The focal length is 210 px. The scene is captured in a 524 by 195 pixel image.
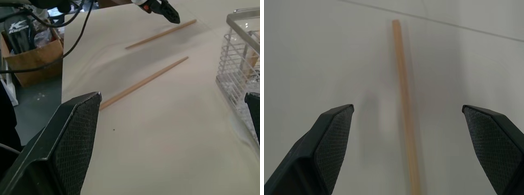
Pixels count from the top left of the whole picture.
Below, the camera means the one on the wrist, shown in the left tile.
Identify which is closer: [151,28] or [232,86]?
[232,86]

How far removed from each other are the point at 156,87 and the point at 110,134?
0.130m

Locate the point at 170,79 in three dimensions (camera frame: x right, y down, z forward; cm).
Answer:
(8.0, -3.7, 41.2)

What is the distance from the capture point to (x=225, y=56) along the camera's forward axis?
0.341m

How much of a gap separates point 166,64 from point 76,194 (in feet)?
1.319

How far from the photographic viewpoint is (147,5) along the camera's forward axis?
463 millimetres

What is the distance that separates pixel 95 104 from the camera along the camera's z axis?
0.315 ft

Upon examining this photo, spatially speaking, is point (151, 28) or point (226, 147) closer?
point (226, 147)

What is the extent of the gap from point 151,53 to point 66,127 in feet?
1.442

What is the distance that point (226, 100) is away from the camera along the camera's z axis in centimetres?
35.3

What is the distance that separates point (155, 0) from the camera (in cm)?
45.2

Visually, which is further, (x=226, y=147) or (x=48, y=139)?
(x=226, y=147)

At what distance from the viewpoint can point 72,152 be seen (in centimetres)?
7.0

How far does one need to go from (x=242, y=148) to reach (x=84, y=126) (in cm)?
28.1

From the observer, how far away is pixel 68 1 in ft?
1.114

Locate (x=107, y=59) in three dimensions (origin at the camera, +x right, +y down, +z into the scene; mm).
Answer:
(-52, -88, 485)

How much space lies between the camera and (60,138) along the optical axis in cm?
6.3

